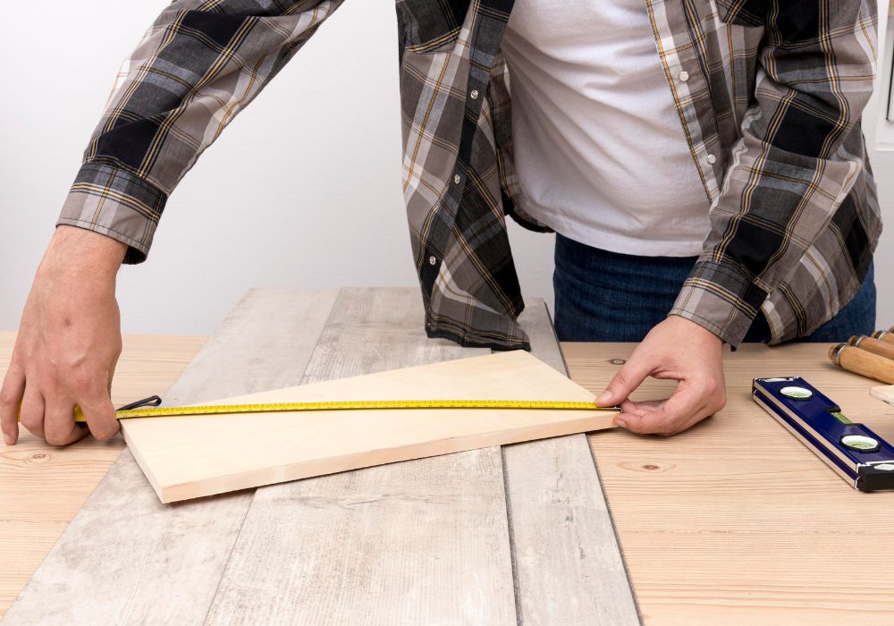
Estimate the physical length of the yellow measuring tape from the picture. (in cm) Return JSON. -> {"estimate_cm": 51.5}
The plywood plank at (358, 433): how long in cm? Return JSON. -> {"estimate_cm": 41.5}
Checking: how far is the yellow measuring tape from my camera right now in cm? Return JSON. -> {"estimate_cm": 117.9}
